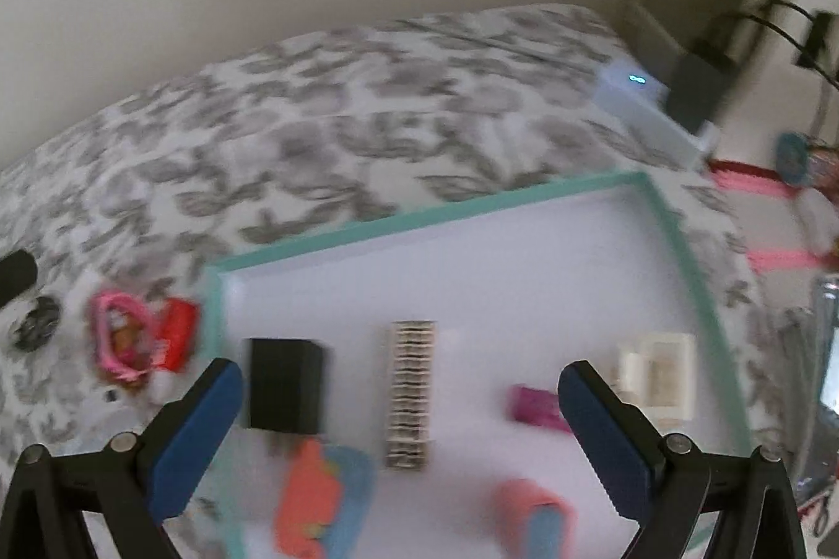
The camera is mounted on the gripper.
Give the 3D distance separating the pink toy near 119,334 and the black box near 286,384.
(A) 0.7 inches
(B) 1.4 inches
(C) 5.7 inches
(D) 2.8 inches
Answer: C
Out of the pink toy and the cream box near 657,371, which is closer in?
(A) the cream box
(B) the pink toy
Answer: A
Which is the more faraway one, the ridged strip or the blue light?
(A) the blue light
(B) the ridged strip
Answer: A
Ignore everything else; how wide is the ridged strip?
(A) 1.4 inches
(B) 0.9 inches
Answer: B
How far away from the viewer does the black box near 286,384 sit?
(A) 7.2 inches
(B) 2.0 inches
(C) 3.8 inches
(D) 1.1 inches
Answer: A
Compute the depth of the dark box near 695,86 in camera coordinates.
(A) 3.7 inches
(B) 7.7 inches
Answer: B
